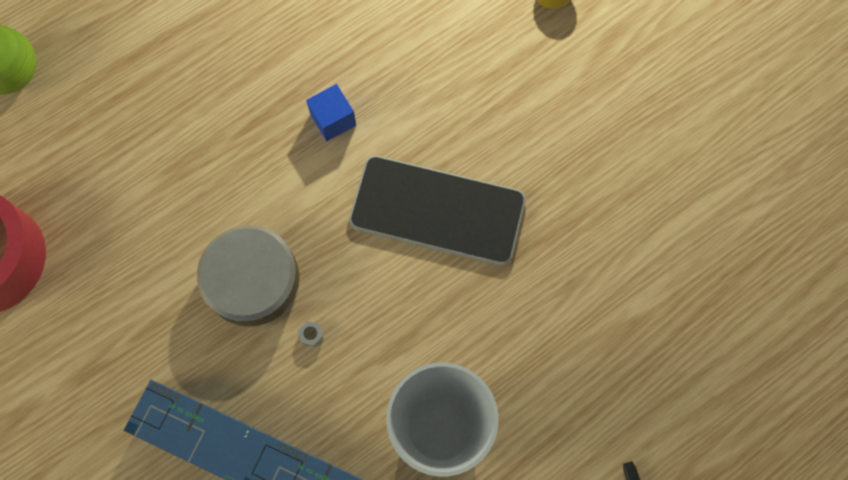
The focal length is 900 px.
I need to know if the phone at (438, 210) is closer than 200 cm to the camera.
yes
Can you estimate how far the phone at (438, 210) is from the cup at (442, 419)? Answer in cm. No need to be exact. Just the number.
19
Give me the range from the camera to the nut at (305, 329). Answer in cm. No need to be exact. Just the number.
79
